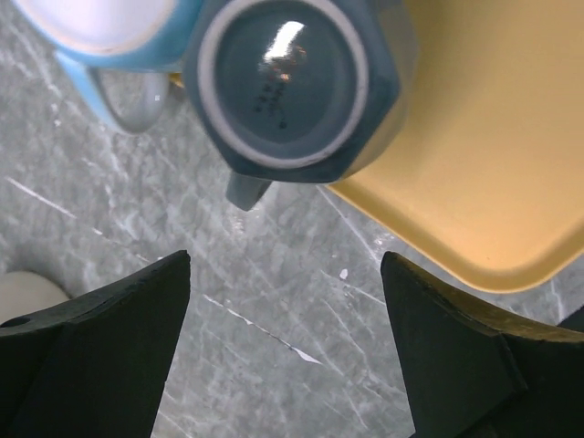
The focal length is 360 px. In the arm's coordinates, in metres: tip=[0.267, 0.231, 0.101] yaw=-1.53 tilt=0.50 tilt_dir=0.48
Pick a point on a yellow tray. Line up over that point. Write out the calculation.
Yellow tray: at (477, 184)
Spot straight below the gripper: (324, 188)
Error right in the picture ≈ 0.089 m
Error up in the picture ≈ 0.009 m
Picture right, in the arm's axes = (cos(yaw), sin(yaw)) = (cos(-1.53), sin(-1.53)) = (0.041, -0.999)
Picture up, in the arm's axes = (-sin(yaw), cos(yaw)) = (0.999, 0.041)
Move = error right × picture right + error up × picture up = 0.089 × (0.041, -0.999) + 0.009 × (0.999, 0.041) = (0.013, -0.089) m
New position = tip + move = (0.267, 0.231) + (0.013, -0.089) = (0.280, 0.142) m
Distance to move = √(0.013² + (-0.089)²) = 0.090 m
Lined up to begin with (within 0.02 m)? 0.090 ≥ 0.02, so no
